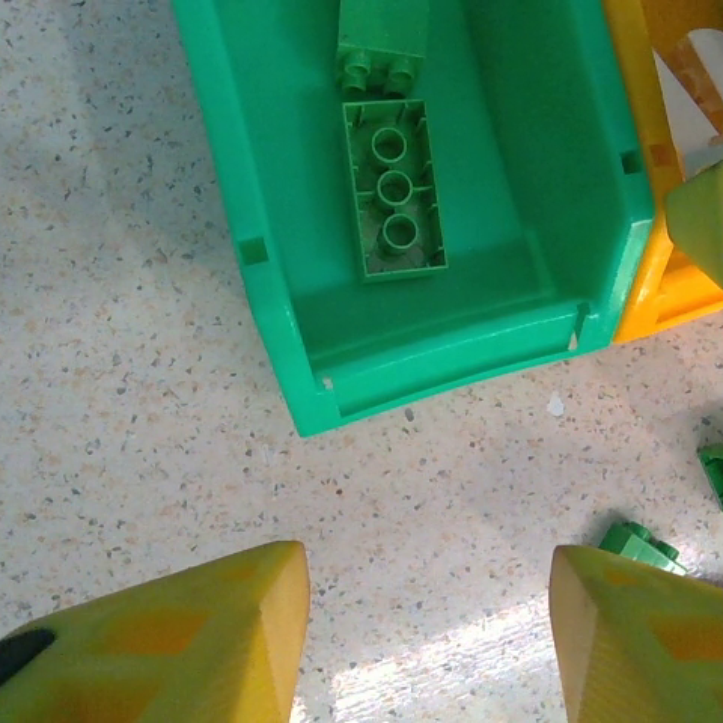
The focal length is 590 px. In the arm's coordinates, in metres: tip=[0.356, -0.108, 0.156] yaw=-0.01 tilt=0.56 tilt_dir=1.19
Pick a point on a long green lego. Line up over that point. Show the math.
Long green lego: pixel (395, 190)
Where the gripper would land: (350, 464)
Gap right in the picture ≈ 0.014 m
Gap up in the picture ≈ 0.104 m
Picture right, in the arm's axes = (cos(yaw), sin(yaw)) = (cos(-0.01), sin(-0.01)) = (1.000, -0.010)
Picture up, in the arm's axes = (-sin(yaw), cos(yaw)) = (0.010, 1.000)
Move = gap right × picture right + gap up × picture up = 0.014 × (1.000, -0.010) + 0.104 × (0.010, 1.000) = (0.015, 0.104) m
New position = tip + move = (0.356, -0.108) + (0.015, 0.104) = (0.371, -0.004) m
Distance to move = √(0.015² + 0.104²) = 0.105 m
Lined up before the move (within 0.02 m)? 0.105 ≥ 0.02, so no
